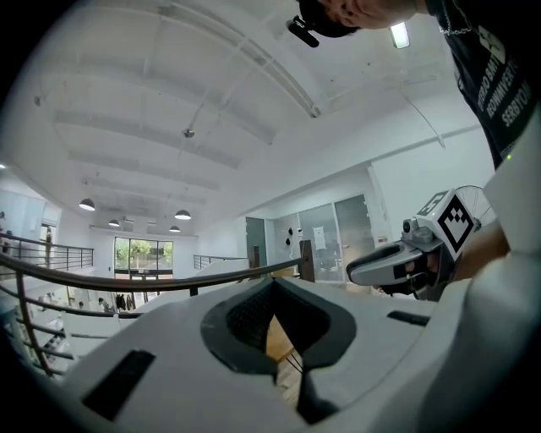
From where the picture was taken, the spot at 248,126 is about 242 cm away.
The real-world distance between the spot at 363,200 and the spot at 340,183 is approximately 89 cm.
Relative to the camera, the spot at 320,118 sits at a depth of 201 cm.
From the look of it, the spot at 230,112 is 210 cm from the camera.
The actual distance between the spot at 230,112 and the spot at 204,153 is close to 154 cm.
Measured from the camera, the closer of the spot at 204,153 and the spot at 340,183 is the spot at 204,153.
